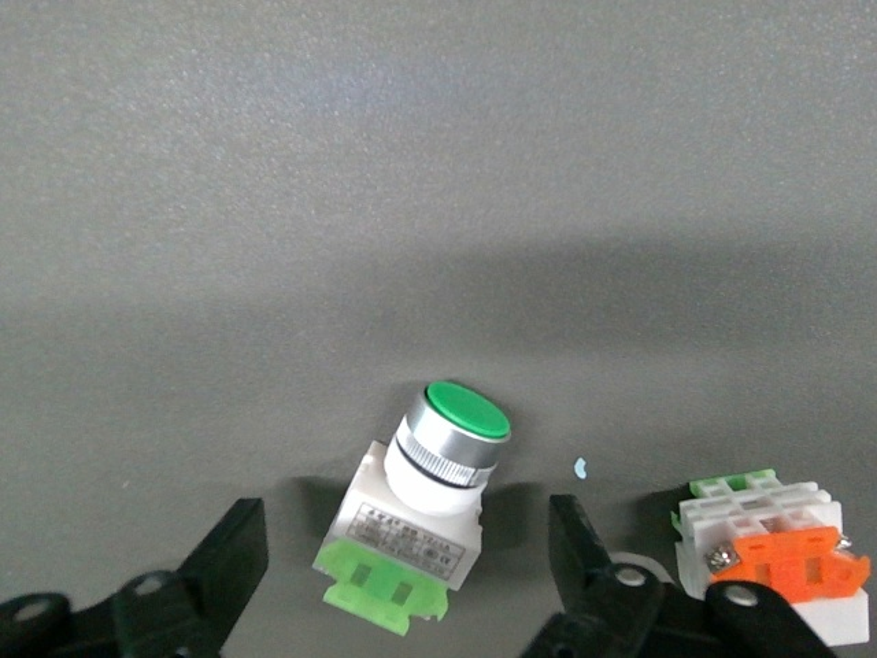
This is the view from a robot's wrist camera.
**Question:** What does the arm have to do, in the gripper's frame, to bring its fingertips to the green-capped button? Reply in plain English.
**Answer:** Relative to the jaws and in their own frame, the green-capped button is 1.4 cm right, 4.7 cm up and 2.4 cm back.

**Question:** Where does the orange terminal block at (799,562) sit laterally compared with the fingertips? Reply in plain English.
**Answer:** Compared with the fingertips, the orange terminal block at (799,562) sits off to the side by 9.7 cm right.

